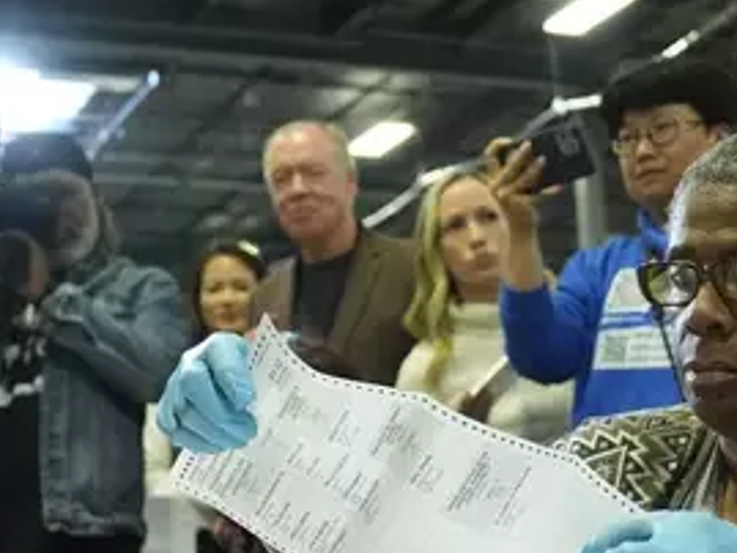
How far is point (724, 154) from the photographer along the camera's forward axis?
4.50 ft

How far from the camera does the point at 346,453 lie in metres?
1.22

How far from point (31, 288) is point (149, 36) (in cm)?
533

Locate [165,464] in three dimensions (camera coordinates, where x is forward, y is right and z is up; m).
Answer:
(2.76, -0.38, -0.35)

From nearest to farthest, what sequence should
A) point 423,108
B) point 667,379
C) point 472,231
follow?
point 667,379, point 472,231, point 423,108

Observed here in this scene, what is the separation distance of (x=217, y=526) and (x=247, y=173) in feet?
29.2

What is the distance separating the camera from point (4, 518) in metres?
2.43

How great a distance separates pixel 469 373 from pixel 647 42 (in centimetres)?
599

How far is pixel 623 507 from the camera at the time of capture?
1.05 m

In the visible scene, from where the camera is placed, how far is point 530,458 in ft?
3.63

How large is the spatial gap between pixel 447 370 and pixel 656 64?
687 millimetres

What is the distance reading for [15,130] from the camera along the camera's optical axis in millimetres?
2798

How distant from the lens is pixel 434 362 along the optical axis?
2652 mm

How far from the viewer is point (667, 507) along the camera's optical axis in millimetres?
1404

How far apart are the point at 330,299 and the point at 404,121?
23.0ft

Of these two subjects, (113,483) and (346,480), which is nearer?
(346,480)

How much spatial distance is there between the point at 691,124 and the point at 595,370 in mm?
392

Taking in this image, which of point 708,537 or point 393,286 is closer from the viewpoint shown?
point 708,537

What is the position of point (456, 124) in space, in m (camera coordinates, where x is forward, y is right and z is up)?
(9.80, 0.57, 0.99)

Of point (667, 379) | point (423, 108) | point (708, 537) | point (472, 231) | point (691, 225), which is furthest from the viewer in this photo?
point (423, 108)

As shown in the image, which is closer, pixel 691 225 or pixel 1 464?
pixel 691 225

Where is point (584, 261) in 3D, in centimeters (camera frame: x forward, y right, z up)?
(241, 35, 2)

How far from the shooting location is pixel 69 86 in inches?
324
